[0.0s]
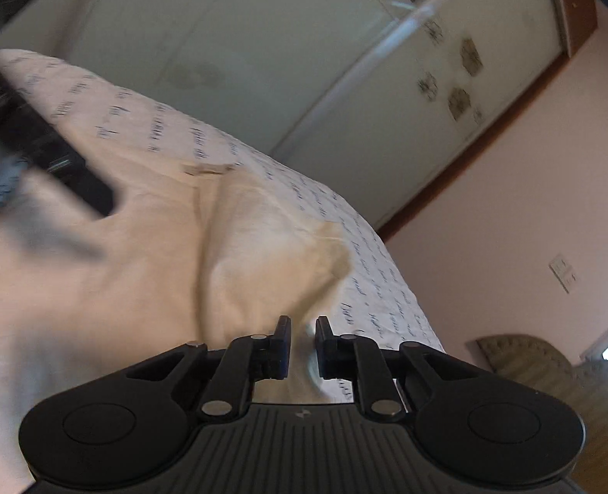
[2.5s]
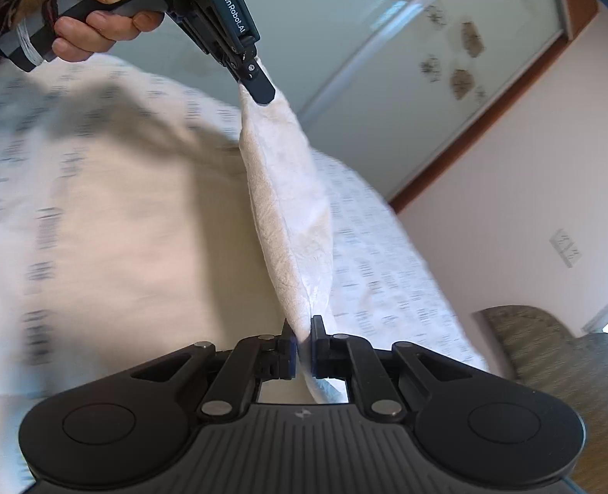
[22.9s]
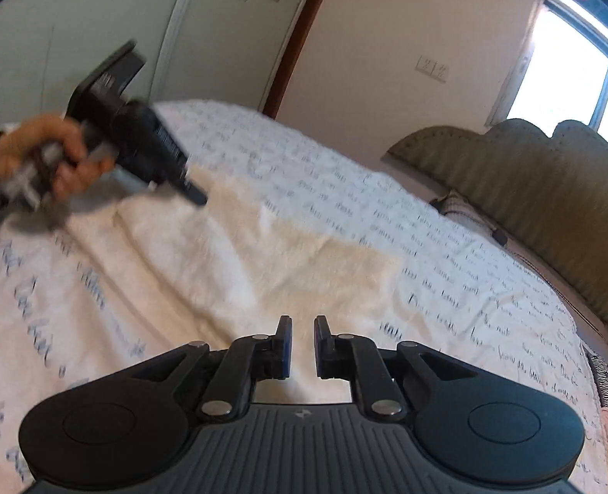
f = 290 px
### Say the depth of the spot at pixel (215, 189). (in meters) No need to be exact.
Around 0.30 m.

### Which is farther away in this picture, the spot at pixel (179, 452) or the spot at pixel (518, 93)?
The spot at pixel (518, 93) is further.

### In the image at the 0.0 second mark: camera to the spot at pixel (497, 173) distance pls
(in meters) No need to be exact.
Around 1.25 m.

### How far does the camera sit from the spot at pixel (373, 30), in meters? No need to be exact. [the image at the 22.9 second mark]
Depth: 1.24 m.

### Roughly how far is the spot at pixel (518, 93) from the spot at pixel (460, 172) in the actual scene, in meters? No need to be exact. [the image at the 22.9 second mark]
The distance is about 0.58 m.

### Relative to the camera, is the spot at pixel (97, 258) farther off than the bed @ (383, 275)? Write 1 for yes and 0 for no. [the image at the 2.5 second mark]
0

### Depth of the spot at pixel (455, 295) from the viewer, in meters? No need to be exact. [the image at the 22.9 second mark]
Somewhere near 0.36 m.

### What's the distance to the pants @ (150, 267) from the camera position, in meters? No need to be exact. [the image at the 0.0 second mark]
0.19 m or so.

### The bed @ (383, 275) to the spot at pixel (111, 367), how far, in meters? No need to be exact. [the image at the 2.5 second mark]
Around 0.42 m, point to point.

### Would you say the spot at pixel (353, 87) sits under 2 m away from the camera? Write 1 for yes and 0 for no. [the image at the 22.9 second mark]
1

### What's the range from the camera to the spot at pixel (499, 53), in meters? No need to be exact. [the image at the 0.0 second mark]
About 0.87 m.

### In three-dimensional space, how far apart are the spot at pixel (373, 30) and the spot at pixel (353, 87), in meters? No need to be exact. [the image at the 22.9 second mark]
Looks like 0.38 m.

